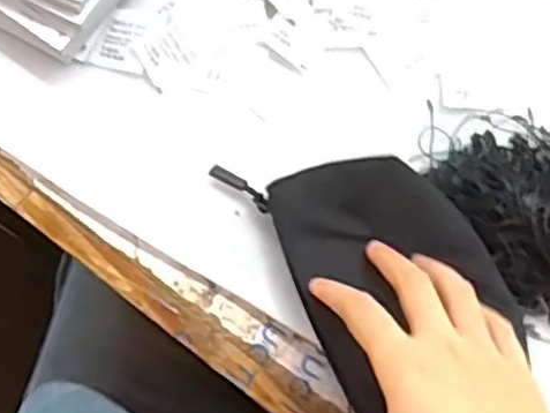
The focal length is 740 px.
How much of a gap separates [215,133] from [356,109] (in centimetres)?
9.0

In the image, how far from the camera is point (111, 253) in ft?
1.472

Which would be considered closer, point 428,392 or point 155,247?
point 428,392

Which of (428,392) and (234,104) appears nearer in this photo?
(428,392)

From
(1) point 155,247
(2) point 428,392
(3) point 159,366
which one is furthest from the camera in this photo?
(3) point 159,366

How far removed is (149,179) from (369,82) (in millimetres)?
151

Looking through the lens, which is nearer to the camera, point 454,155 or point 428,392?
point 428,392

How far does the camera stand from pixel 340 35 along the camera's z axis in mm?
470

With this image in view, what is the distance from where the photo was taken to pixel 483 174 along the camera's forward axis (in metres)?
0.427

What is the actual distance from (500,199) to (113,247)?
8.94 inches

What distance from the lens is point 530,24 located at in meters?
0.466

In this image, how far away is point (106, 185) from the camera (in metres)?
0.462

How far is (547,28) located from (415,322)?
9.13 inches

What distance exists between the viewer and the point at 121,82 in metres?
0.472

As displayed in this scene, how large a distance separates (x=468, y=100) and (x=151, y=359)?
265mm

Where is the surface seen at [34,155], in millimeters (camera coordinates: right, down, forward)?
(-153, -33, 471)

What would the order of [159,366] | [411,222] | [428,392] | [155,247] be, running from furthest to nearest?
[159,366] > [155,247] > [411,222] > [428,392]

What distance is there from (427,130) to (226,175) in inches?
4.95

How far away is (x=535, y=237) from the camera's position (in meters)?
0.404

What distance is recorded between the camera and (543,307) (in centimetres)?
42.1

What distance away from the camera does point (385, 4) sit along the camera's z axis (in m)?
0.470

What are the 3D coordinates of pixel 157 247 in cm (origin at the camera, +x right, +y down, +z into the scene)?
(-7.1, 2.4, 45.1)

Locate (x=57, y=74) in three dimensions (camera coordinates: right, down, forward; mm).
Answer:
(-141, -85, 475)
